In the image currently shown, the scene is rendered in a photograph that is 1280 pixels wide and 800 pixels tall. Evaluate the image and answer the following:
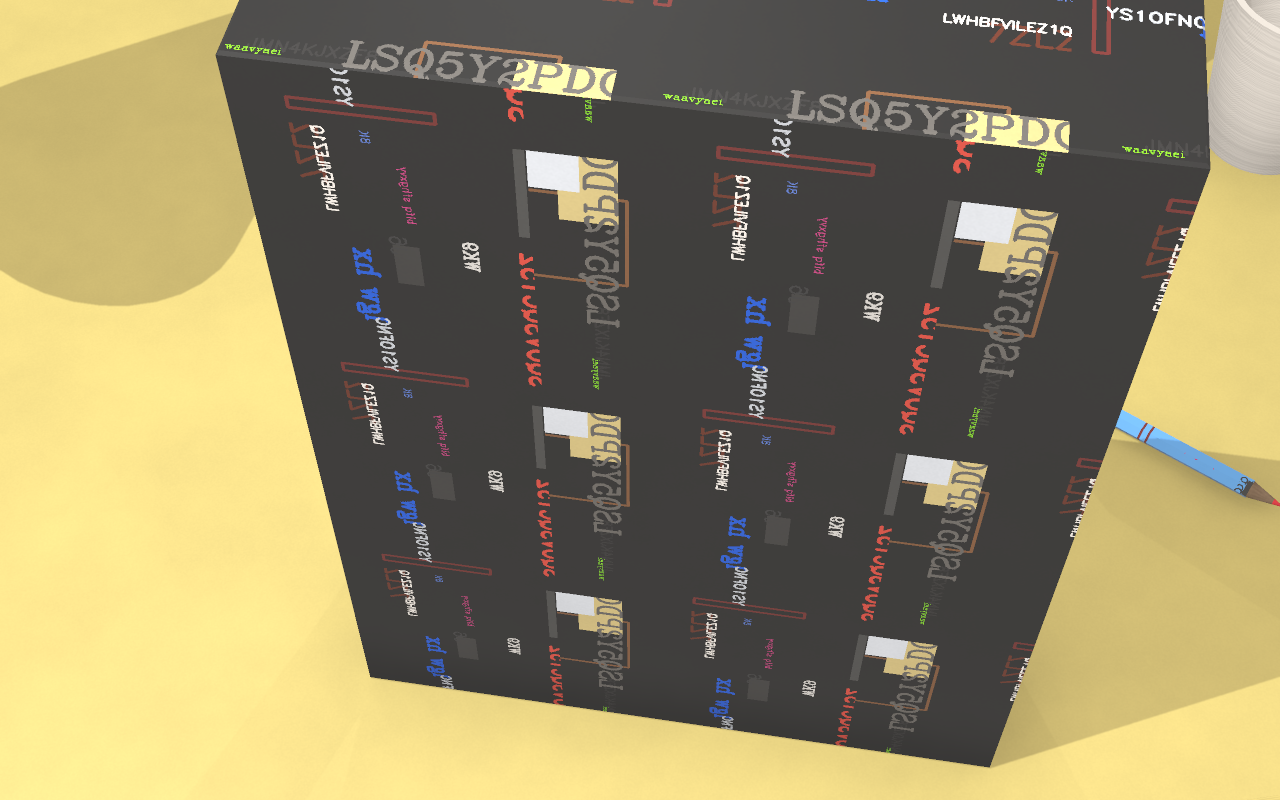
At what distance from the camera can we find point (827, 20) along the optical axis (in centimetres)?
40.1

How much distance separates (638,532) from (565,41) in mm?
174

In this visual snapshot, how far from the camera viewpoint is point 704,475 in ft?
1.624

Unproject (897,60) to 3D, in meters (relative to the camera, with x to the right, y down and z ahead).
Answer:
(0.056, -0.074, 0.393)

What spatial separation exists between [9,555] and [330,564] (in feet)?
0.383

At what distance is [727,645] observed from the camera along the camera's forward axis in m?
0.569

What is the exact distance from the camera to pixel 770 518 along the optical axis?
507 millimetres

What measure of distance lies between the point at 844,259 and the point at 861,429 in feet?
0.216

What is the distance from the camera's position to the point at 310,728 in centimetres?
61.6

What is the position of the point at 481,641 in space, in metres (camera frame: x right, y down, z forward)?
(-0.052, 0.079, 0.593)

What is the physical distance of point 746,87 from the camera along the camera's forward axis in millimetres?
388

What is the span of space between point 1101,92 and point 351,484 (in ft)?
0.812

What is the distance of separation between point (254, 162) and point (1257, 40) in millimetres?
451

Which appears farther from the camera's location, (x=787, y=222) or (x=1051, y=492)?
(x=1051, y=492)

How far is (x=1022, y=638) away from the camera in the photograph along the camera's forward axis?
537 mm

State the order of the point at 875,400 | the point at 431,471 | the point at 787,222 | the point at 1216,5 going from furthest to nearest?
the point at 1216,5
the point at 431,471
the point at 875,400
the point at 787,222

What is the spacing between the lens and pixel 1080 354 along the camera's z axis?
1.408 feet

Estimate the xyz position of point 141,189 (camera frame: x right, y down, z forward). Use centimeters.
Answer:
(-21.0, -8.9, 76.4)

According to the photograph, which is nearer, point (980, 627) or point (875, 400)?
point (875, 400)

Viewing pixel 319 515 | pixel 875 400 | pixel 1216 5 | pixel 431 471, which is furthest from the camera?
pixel 1216 5

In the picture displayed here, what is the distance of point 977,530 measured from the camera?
0.495 m

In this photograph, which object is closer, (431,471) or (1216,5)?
(431,471)

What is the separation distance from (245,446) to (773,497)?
0.264 m
